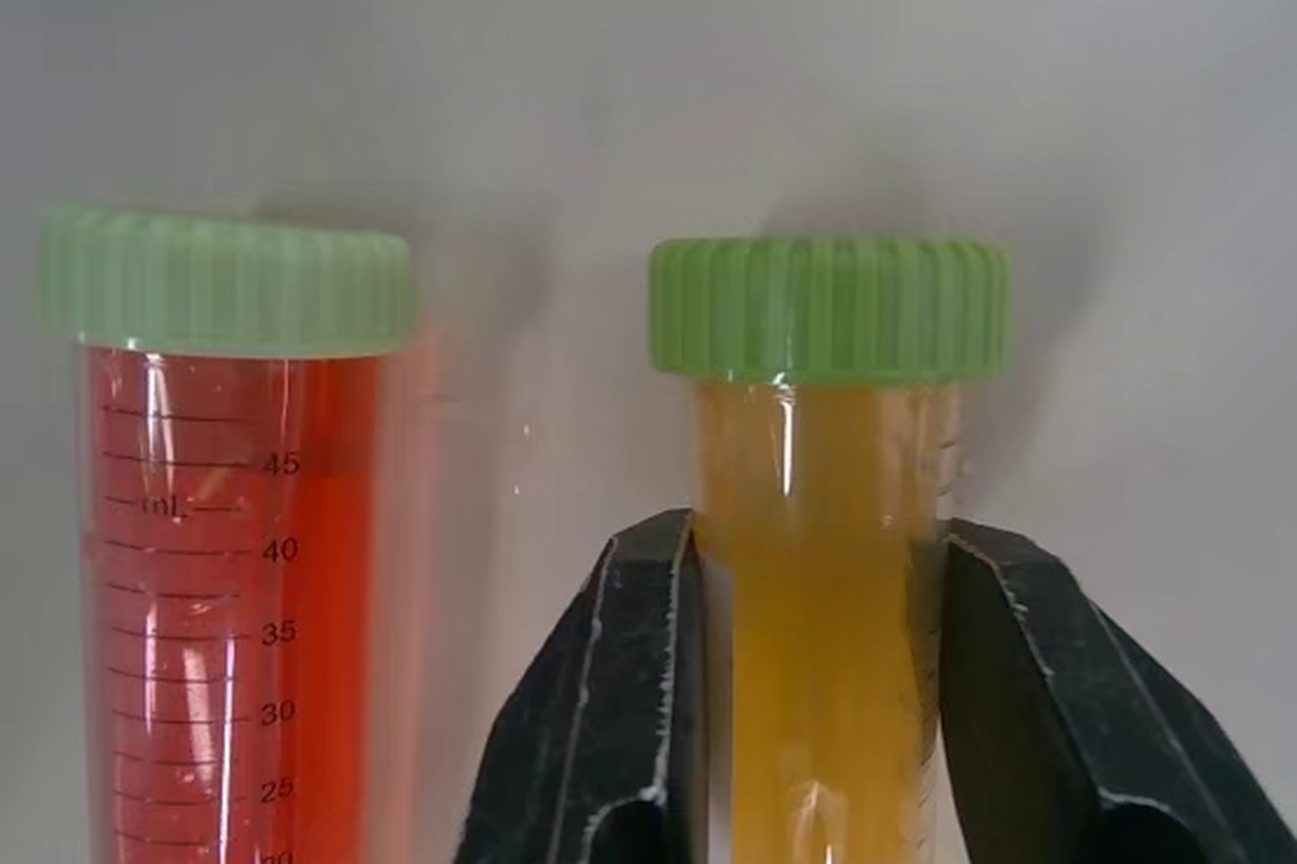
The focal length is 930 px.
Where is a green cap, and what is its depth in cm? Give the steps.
Pixel: (132, 277)
Opposite edges: (220, 355), (233, 220)
Size in the image = sqrt((233 - 220)^2 + (355 - 220)^2) = 136 px
True size ≈ 1.4 cm
Distance = focal length * true size / size in the image = 930 * 1.4 / 136 = 9.6 cm
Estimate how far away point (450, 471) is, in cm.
12.0
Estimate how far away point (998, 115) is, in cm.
10.5
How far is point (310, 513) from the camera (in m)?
0.103
